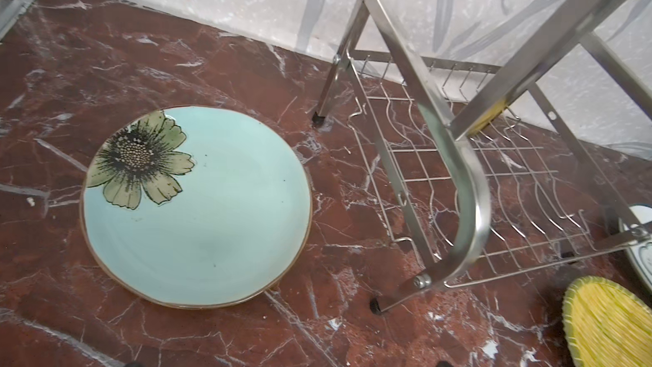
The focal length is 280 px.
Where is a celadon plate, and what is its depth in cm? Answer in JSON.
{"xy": [197, 194], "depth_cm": 27.3}
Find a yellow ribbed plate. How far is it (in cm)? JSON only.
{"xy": [599, 328], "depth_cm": 33.6}
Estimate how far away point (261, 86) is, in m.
0.37
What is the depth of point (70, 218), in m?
0.24
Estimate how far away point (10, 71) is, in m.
0.29
